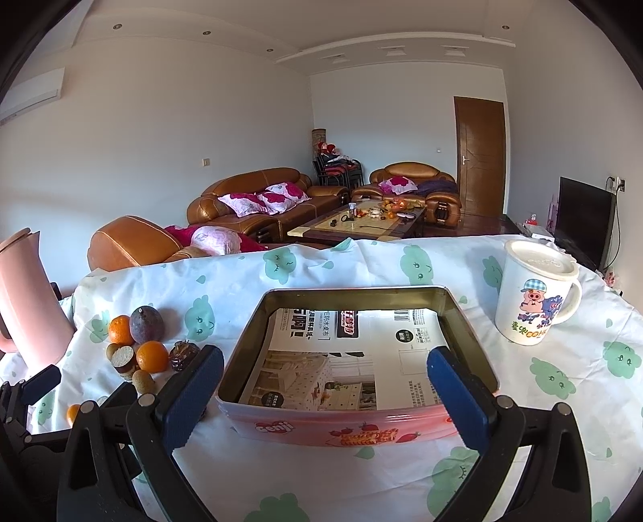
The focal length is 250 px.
the surface at x=506, y=291 vs the surface at x=381, y=206 nearer camera - The surface at x=506, y=291.
depth reading for the lidded cartoon mug at x=532, y=297 - 0.181 m.
est. distance the pink tin box at x=463, y=323 to the lidded cartoon mug at x=532, y=297 - 0.085 m.
the surface at x=326, y=443 depth from viewpoint - 0.149 m.
farther of the surface at x=451, y=115 and the pink tin box at x=463, y=323 - The surface at x=451, y=115.
the surface at x=386, y=306 depth value - 0.272 m.
which nearer the surface at x=192, y=154 vs the surface at x=373, y=414 - The surface at x=373, y=414.
Euclidean the surface at x=506, y=291–the surface at x=381, y=206 - 2.014 m.
